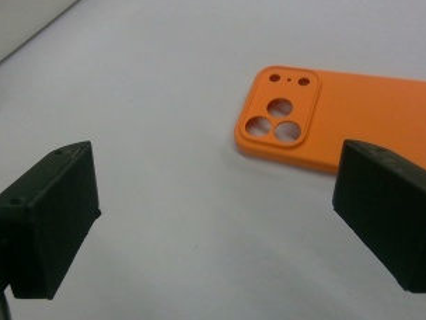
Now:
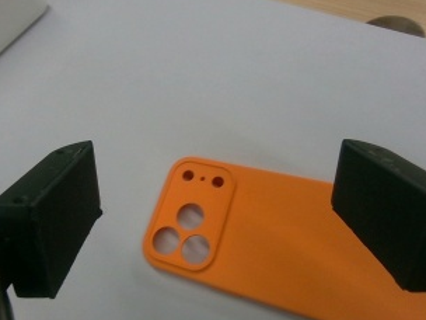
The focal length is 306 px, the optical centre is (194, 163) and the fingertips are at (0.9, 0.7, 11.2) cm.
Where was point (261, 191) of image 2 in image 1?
[346, 88]
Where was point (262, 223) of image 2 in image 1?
[350, 112]
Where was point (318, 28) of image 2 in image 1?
out of view
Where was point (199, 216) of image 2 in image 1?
[289, 107]
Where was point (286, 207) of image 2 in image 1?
[372, 99]
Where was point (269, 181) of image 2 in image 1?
[354, 80]
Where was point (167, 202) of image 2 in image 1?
[257, 98]
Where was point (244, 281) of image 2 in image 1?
[334, 154]
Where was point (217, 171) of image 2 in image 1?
[303, 74]
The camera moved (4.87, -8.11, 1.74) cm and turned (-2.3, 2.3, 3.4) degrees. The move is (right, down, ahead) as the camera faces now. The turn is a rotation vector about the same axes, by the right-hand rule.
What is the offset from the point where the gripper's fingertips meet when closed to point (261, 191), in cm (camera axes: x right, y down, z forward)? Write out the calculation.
Match in image 1: (346, 88)
Lens distortion: small
With the camera's turn undone = (346, 88) rotated by (2.3, -2.3, -3.4) degrees = (328, 68)
Parallax in y = 68 - 191 = -123 px
Pixels from centre = 68 - 163 = -95 px
Depth = (focal length * move down - pixels from centre * move ahead) / parallax = (306 * (-8.11) - (-95) * 1.74) / (-123) = (-2481.66 - (-165.3)) / (-123) = -2316.36 / (-123) = 18.8 cm
Right of the camera = (x - centre x) * depth / focal length = (261 - 194) * 18.8 / 306 = 4.1 cm
Down from the camera = (y - centre y) * depth / focal length = (191 - 163) * 18.8 / 306 = 1.7 cm
Offset = (right, down, depth) - fingertips = (4.1, 1.7, 18.8) - (0.9, 0.7, 11.2) = (3.2, 1.0, 7.6) cm
Would closing now pinch that exact spot? no
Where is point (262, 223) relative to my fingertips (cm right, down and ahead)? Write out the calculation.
Match in image 1: (350, 112)
Lens distortion: small
With the camera's turn undone = (350, 112) rotated by (2.3, -2.3, -3.4) degrees = (332, 92)
Parallax in y = 92 - 223 = -131 px
Pixels from centre = 92 - 163 = -71 px
Depth = (focal length * move down - pixels from centre * move ahead) / parallax = (306 * (-8.11) - (-71) * 1.74) / (-131) = (-2481.66 - (-123.54)) / (-131) = -2358.12 / (-131) = 18.0 cm
Right of the camera = (x - centre x) * depth / focal length = (262 - 194) * 18.0 / 306 = 4.0 cm
Down from the camera = (y - centre y) * depth / focal length = (223 - 163) * 18.0 / 306 = 3.5 cm
Offset = (right, down, depth) - fingertips = (4.0, 3.5, 18.0) - (0.9, 0.7, 11.2) = (3.1, 2.8, 6.8) cm
Would closing now pinch that exact spot? no
